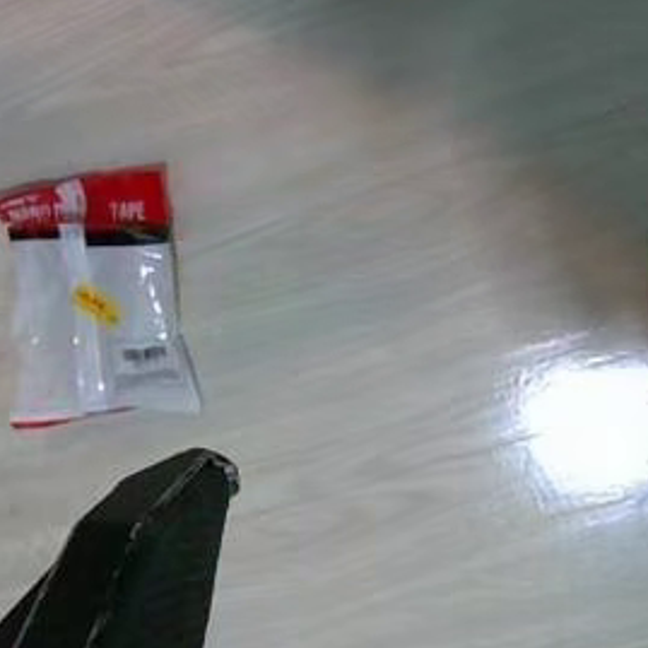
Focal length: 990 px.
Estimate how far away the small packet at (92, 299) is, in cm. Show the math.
Real size: about 15.5 cm
Opposite edges: (77, 176), (106, 411)
Size in pixels = sqrt((106 - 77)^2 + (411 - 176)^2) = 237 px
Distance = focal length * real size / size in pixels = 990 * 15.5 / 237 = 64.7 cm
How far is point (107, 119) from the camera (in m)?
0.62
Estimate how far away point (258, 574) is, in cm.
69.0
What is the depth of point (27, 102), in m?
0.63
